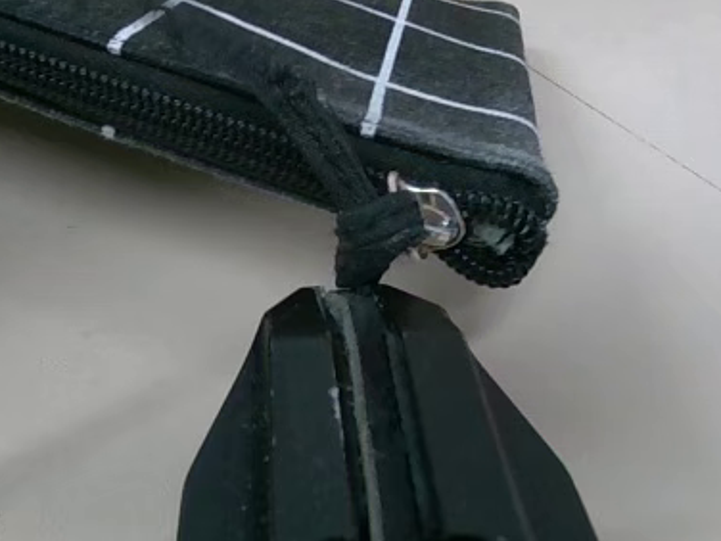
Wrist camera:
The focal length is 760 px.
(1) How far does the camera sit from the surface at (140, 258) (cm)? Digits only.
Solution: 14.3
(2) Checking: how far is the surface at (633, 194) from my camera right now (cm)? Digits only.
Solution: 19.0
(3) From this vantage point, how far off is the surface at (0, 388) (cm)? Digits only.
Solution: 12.4
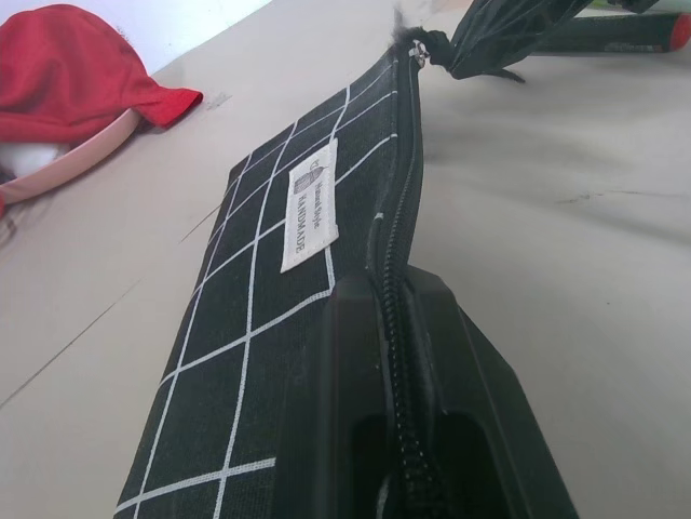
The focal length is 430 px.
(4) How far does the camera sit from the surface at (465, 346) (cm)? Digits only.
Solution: 6.6
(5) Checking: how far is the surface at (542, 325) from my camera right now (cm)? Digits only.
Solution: 12.6
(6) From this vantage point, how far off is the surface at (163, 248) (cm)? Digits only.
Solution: 23.9
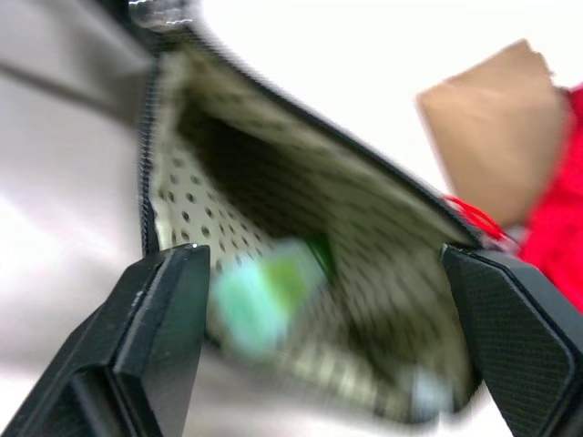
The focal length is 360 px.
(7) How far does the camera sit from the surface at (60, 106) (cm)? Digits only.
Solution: 15.6
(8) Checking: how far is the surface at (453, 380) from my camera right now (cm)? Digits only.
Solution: 10.0
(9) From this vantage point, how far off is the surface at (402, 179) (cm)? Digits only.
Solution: 9.6
